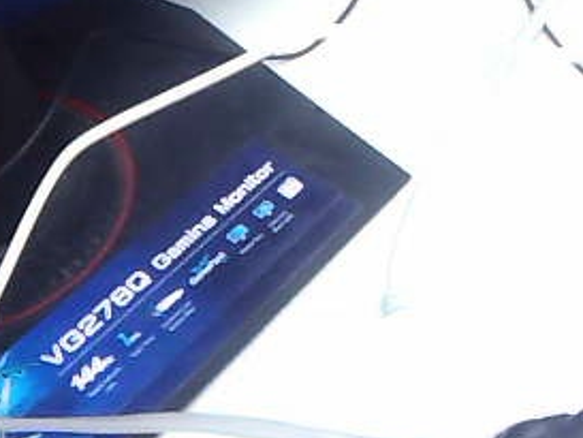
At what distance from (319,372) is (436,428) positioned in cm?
5.9

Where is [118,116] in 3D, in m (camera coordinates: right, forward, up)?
(-0.073, 0.410, 0.043)

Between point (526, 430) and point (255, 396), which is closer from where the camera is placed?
point (526, 430)

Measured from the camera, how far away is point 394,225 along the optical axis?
14.77 inches

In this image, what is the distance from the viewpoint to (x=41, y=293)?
0.365 meters

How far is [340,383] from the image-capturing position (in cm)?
33.8

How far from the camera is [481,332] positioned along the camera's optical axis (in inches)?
12.29

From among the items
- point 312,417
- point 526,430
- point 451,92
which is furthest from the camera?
point 451,92

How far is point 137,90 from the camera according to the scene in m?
0.427

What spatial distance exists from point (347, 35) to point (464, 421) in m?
0.212

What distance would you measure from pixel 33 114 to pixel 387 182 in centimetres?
13.9

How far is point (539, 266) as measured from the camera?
1.165ft

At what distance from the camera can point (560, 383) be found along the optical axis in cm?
32.4

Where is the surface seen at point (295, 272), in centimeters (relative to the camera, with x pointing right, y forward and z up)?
(0.2, 36.0, -2.0)

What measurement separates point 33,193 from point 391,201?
0.467 feet

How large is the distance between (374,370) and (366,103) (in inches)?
5.75

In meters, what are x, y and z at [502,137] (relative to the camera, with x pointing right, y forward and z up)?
(0.087, 0.395, 0.033)

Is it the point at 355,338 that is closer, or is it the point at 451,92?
the point at 355,338

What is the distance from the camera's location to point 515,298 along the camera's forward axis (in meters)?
0.348

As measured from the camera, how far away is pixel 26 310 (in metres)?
0.361

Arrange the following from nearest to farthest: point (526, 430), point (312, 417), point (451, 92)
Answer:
point (526, 430) < point (312, 417) < point (451, 92)

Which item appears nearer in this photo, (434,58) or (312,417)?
(312,417)

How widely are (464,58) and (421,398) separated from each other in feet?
0.596
